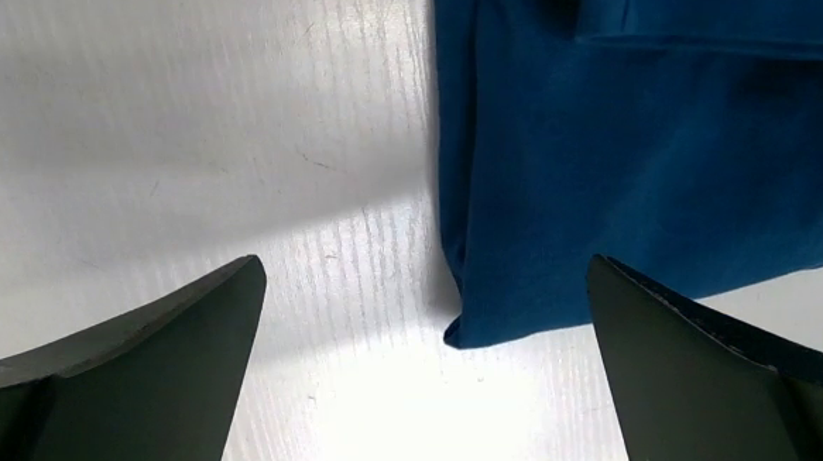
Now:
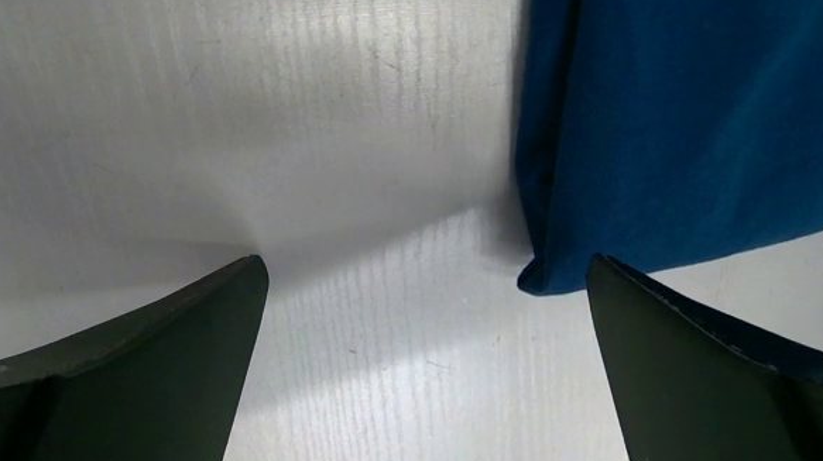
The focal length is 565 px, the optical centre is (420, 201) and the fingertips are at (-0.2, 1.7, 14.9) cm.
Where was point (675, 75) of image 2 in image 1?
[564, 164]
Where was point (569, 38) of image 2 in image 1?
[469, 136]
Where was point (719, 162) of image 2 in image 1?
[618, 241]
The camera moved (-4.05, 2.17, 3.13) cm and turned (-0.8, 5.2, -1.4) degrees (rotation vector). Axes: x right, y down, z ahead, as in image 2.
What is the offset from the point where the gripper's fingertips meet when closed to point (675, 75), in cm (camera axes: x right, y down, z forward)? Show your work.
Match in image 1: (564, 164)
Lens distortion: small
With the camera's turn undone = (564, 164) rotated by (0.8, -5.2, 1.4) degrees = (512, 160)
Disparity in x = 512 - 675 = -163 px
Pixels from centre = 512 - 420 = 92 px
Depth = (focal length * move right - pixels from centre * move ahead) / disparity = (565 * (-4.05) - 92 * 3.13) / (-163) = (-2288.25 - 287.96) / (-163) = -2576.21 / (-163) = 15.8 cm
Right of the camera = (x - centre x) * depth / focal length = (675 - 420) * 15.8 / 565 = 7.1 cm
Down from the camera = (y - centre y) * depth / focal length = (75 - 201) * 15.8 / 565 = -3.5 cm
Offset = (right, down, depth) - fingertips = (7.1, -3.5, 15.8) - (-0.2, 1.7, 14.9) = (7.3, -5.2, 0.9) cm
Between the fingers? no
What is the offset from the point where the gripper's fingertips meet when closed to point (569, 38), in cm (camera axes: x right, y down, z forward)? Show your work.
Match in image 1: (469, 136)
Lens distortion: small
With the camera's turn undone = (469, 136) rotated by (0.8, -5.2, 1.4) degrees = (419, 129)
Disparity in x = 419 - 569 = -150 px
Pixels from centre = 419 - 420 = -1 px
Depth = (focal length * move right - pixels from centre * move ahead) / disparity = (565 * (-4.05) - (-1) * 3.13) / (-150) = (-2288.25 - (-3.13)) / (-150) = -2285.12 / (-150) = 15.2 cm
Right of the camera = (x - centre x) * depth / focal length = (569 - 420) * 15.2 / 565 = 4.0 cm
Down from the camera = (y - centre y) * depth / focal length = (38 - 201) * 15.2 / 565 = -4.4 cm
Offset = (right, down, depth) - fingertips = (4.0, -4.4, 15.2) - (-0.2, 1.7, 14.9) = (4.2, -6.1, 0.3) cm
Between the fingers? no
